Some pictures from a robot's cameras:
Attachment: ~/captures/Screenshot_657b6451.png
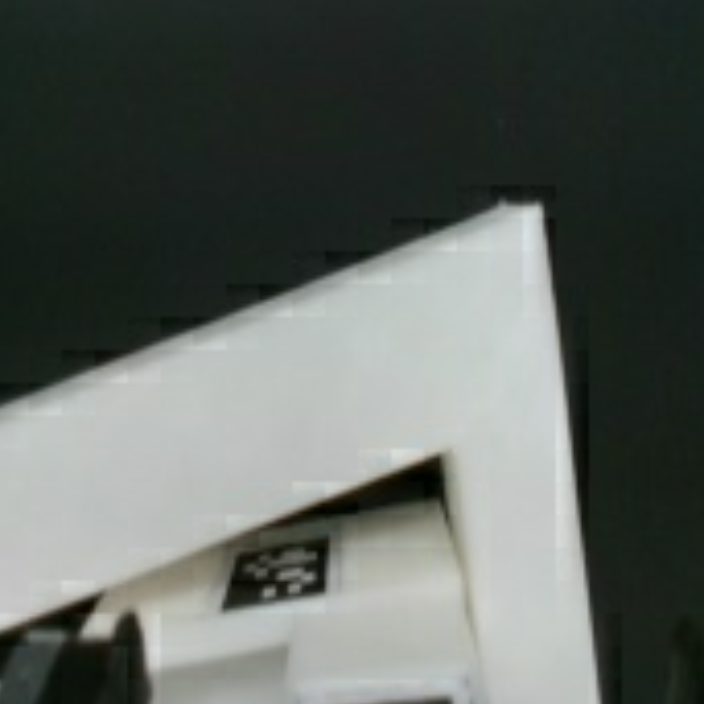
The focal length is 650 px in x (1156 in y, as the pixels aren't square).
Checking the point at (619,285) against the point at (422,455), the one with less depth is the point at (422,455).
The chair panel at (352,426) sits 0.116 meters from the camera.
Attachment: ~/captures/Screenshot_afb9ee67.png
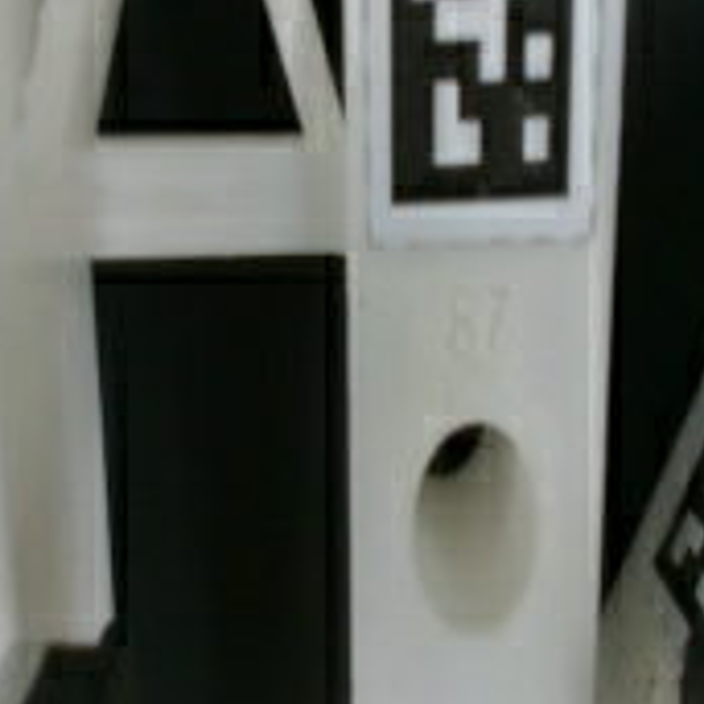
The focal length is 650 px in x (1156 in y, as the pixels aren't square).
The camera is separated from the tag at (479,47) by 0.070 meters.
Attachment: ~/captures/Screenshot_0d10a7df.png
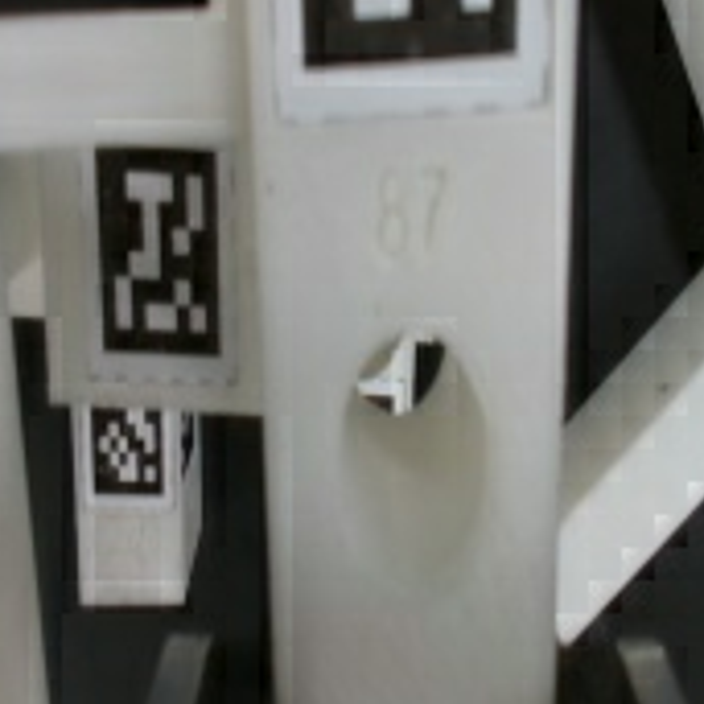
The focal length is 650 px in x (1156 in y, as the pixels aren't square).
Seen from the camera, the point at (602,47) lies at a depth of 0.198 meters.
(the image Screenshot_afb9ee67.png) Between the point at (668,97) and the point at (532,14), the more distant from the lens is the point at (668,97).
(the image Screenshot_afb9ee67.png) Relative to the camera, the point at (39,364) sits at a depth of 0.084 meters.
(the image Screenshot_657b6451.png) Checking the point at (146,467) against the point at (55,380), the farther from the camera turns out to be the point at (55,380).
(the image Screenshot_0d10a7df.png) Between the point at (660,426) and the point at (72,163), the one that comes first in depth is the point at (72,163).
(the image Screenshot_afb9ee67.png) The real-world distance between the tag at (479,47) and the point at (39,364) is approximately 0.058 meters.
